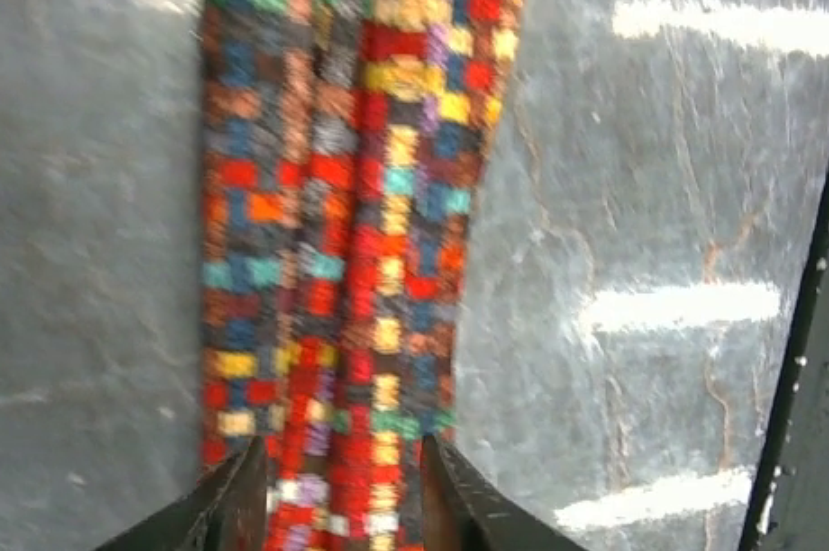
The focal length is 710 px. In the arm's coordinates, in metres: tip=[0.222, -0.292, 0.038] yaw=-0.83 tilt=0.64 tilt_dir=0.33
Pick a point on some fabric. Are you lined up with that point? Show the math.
Fabric: at (363, 47)
Going straight down, the gripper lands at: (312, 410)
Error right in the picture ~ 0.012 m
Error up in the picture ~ 0.083 m
Picture right, in the arm's axes = (cos(yaw), sin(yaw)) = (cos(-0.83), sin(-0.83)) = (0.675, -0.738)
Picture up, in the arm's axes = (-sin(yaw), cos(yaw)) = (0.738, 0.675)
Move = error right * picture right + error up * picture up = 0.012 * (0.675, -0.738) + 0.083 * (0.738, 0.675) = (0.069, 0.047) m
Goal = tip + move = (0.222, -0.292) + (0.069, 0.047) = (0.291, -0.245) m
Distance to move = sqrt(0.069**2 + 0.047**2) = 0.083 m
Lined up (within 0.02 m)? 0.083 >= 0.02, so no
